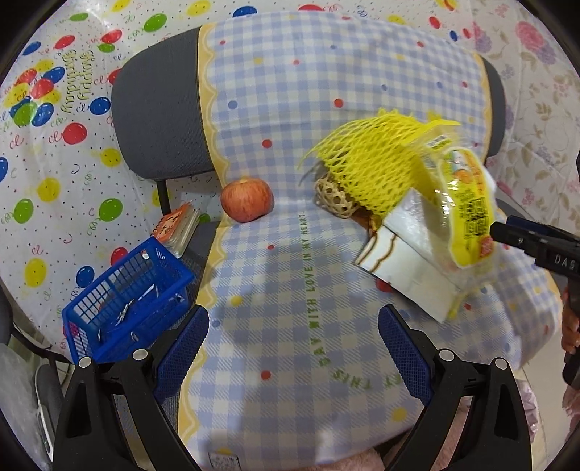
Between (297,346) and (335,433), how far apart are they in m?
0.10

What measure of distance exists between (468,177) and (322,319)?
21.3 centimetres

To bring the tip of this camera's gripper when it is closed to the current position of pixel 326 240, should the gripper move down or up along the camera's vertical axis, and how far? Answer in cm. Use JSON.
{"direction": "up", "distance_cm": 4.5}

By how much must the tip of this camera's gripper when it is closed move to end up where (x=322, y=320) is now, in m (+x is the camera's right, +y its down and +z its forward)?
(0.032, 0.042, 0.092)

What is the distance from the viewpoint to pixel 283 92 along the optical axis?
0.28 m

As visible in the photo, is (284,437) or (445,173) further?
(445,173)

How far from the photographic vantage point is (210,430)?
0.458ft

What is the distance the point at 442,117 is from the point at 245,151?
38.0 centimetres

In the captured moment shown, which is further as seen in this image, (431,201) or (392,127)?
(392,127)

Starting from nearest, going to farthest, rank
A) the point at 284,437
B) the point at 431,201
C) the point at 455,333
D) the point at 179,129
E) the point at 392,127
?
the point at 284,437 → the point at 455,333 → the point at 431,201 → the point at 392,127 → the point at 179,129

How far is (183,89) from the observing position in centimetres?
25.8

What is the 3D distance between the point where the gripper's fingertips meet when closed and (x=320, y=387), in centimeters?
10.2

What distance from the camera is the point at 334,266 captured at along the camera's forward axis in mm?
277

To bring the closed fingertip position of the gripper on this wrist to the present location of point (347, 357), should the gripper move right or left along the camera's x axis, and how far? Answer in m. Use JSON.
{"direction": "right", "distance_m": 0.053}

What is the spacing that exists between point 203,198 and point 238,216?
0.17 m

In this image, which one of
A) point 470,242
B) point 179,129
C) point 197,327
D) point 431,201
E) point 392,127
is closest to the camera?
point 197,327

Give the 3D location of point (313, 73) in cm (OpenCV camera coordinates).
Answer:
(3.2, -26.0, 26.1)

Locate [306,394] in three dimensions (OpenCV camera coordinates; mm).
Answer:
(13, 130, 167)

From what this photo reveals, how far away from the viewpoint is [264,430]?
0.14 m

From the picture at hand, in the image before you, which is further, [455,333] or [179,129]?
[179,129]

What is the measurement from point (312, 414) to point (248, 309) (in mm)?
134

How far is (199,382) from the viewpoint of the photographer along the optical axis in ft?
0.57

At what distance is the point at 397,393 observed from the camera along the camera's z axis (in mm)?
153

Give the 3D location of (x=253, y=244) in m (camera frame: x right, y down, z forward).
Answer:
(-0.057, -0.004, 0.330)

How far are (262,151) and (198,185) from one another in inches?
7.58

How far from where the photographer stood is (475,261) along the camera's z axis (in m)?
0.17

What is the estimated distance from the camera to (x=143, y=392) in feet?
0.15
